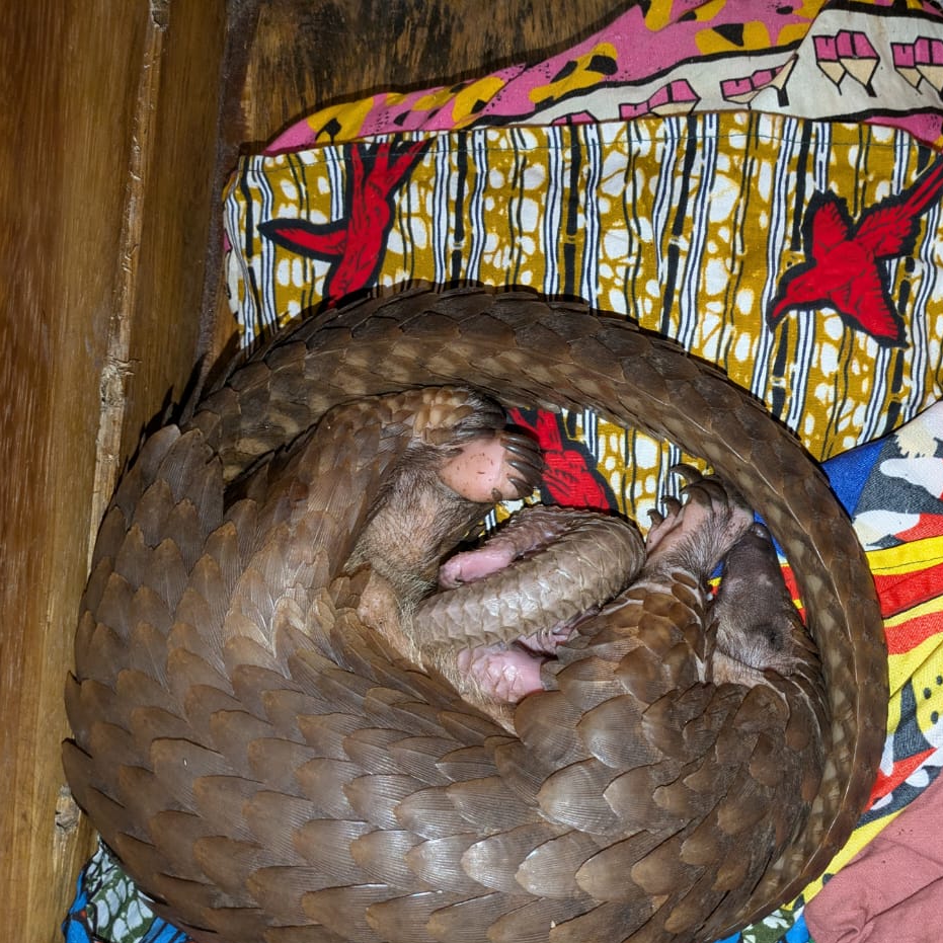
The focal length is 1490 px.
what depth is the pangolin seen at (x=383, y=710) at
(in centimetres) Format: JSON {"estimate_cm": 59}
